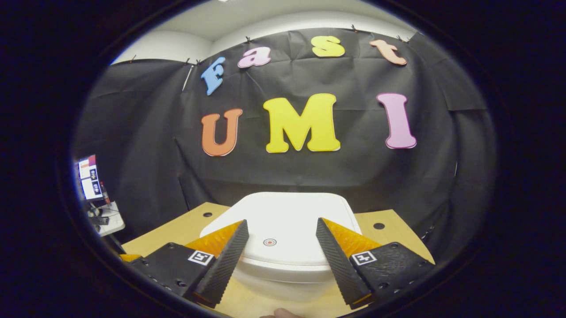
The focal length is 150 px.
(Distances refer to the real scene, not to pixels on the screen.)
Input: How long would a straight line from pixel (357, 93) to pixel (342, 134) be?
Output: 9.4in
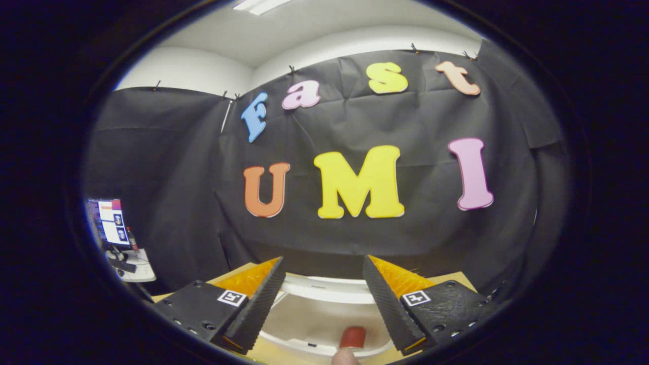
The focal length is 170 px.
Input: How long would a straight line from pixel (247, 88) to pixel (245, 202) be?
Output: 50.6in
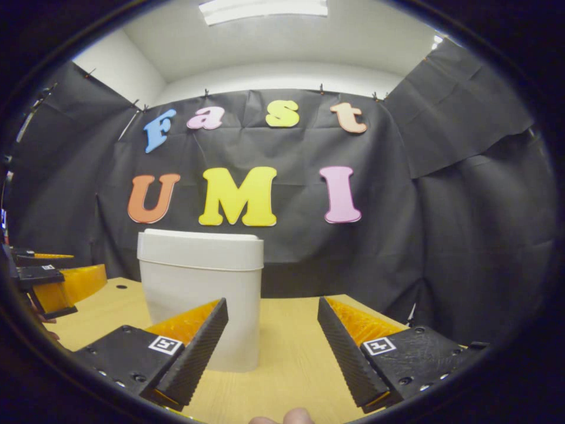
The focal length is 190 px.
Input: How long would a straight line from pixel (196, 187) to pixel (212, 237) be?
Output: 27.2in
